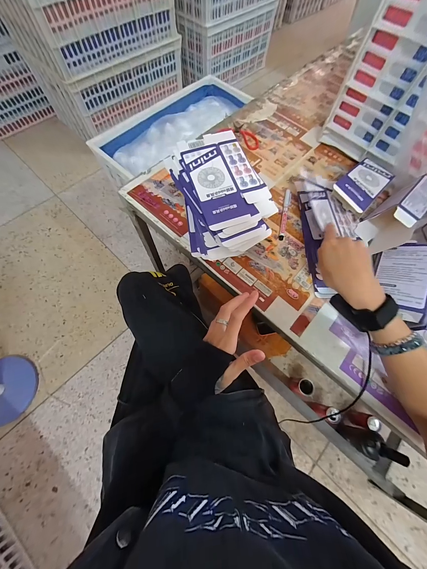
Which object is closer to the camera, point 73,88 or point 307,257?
point 307,257

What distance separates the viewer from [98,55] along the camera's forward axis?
46.01 inches

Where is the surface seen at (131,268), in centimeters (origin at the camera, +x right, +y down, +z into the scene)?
(-45.5, -9.1, 118.9)

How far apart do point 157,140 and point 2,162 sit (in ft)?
3.99

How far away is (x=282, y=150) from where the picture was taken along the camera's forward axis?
1.863ft

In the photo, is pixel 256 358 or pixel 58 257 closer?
pixel 256 358

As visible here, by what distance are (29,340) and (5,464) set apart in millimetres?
488

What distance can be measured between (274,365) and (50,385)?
102.9cm

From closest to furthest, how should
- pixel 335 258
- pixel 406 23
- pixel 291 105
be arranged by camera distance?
pixel 335 258, pixel 406 23, pixel 291 105

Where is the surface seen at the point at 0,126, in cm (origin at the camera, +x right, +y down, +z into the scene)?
(-149.9, -111.5, 150.6)

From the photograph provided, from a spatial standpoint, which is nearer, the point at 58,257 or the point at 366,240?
the point at 366,240

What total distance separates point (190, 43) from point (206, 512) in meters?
2.48

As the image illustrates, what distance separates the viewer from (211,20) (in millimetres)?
1456

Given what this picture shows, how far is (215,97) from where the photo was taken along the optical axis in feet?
3.99

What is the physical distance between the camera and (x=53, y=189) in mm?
1379

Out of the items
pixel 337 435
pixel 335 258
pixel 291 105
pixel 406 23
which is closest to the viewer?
pixel 335 258

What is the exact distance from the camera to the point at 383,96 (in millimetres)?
446

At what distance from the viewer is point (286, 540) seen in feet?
0.69

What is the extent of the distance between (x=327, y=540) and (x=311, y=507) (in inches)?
1.20

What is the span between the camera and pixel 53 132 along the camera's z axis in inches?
64.03

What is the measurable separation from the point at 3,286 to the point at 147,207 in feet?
3.78

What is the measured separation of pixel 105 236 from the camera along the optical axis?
1.26m

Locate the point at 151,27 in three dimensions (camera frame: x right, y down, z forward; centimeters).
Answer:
(-36.4, -151.3, 125.8)
